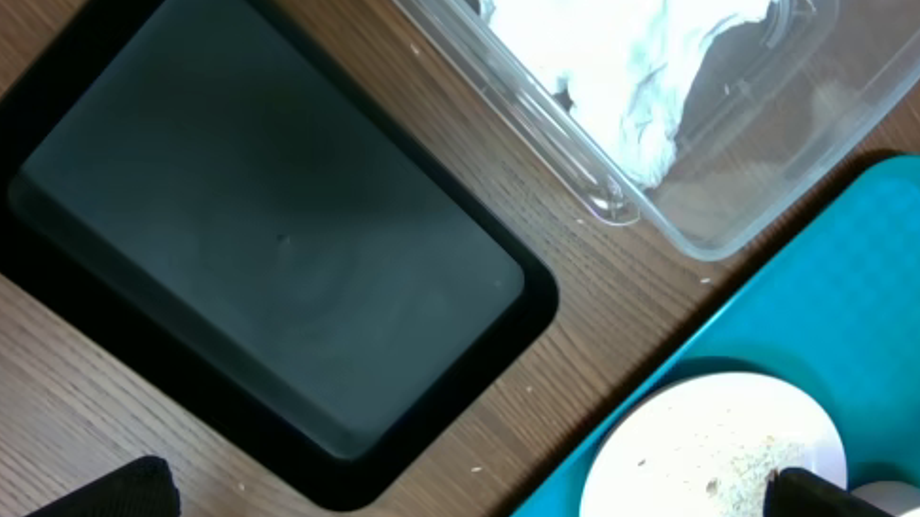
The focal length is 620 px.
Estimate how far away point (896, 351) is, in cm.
42.2
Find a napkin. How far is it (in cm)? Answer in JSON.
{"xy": [623, 10], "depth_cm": 33.3}
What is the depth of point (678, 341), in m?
0.398
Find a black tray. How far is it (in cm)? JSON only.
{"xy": [247, 254], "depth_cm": 34.6}
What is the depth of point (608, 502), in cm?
40.8
